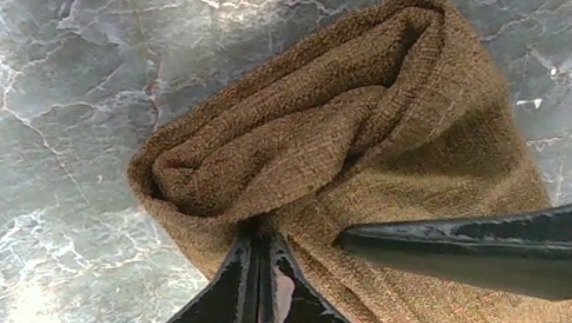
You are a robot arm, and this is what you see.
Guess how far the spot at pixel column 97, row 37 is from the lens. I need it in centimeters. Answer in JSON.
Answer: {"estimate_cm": 12.7}
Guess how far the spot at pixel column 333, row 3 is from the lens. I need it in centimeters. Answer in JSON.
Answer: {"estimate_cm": 14.1}
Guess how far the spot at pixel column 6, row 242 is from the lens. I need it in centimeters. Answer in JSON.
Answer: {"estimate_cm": 14.8}
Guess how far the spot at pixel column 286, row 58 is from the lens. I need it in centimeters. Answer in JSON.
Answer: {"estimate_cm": 14.2}
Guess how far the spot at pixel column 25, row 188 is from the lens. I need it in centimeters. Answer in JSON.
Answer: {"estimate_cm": 14.2}
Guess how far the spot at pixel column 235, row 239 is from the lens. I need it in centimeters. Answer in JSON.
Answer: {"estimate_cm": 13.9}
